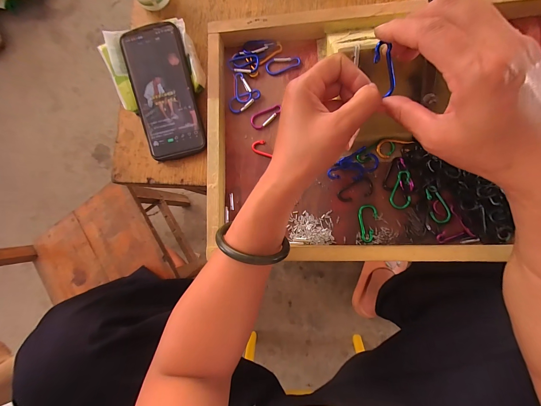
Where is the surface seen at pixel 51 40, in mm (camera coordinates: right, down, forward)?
(-934, -690, 1061)

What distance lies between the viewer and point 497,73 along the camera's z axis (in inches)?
5.49

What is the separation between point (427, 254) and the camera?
0.262 m

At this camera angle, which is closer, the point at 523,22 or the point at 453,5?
the point at 453,5

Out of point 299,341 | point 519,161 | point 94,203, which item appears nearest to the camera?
point 519,161

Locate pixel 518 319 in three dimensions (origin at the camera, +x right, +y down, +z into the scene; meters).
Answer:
(0.231, 0.109, 0.231)

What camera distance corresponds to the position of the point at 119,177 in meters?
0.356

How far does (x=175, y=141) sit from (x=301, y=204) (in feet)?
0.623

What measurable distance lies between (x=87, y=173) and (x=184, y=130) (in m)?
0.870

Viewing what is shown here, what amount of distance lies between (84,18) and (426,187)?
1.454 m

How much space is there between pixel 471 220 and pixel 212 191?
294 mm

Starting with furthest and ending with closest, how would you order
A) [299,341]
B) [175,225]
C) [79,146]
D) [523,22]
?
1. [79,146]
2. [299,341]
3. [175,225]
4. [523,22]

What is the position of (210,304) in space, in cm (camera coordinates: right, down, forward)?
(-5.4, 9.0, 22.2)

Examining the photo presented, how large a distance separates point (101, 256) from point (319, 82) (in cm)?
60.2

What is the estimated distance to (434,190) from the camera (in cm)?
28.7

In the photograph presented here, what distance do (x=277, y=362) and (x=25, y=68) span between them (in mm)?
1507

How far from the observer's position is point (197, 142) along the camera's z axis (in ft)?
1.108

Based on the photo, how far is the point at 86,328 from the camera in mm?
262

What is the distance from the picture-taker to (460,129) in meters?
0.162

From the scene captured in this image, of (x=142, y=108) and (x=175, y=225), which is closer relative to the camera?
(x=142, y=108)

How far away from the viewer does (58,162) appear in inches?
36.71

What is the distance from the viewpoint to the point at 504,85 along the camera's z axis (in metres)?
0.141

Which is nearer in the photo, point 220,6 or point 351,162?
point 351,162
